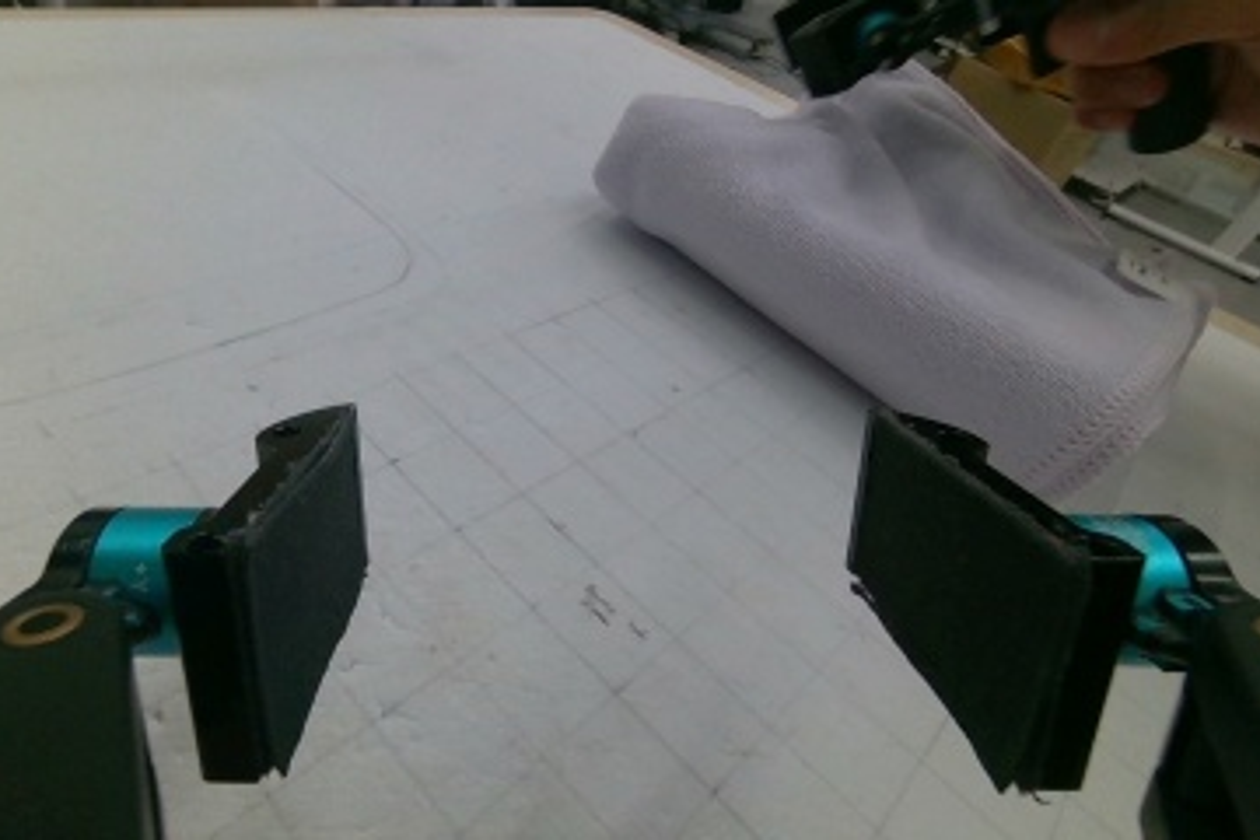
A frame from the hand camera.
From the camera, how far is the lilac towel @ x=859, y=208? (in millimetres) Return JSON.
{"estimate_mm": 239}

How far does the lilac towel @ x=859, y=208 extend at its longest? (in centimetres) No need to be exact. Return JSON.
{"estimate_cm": 16}

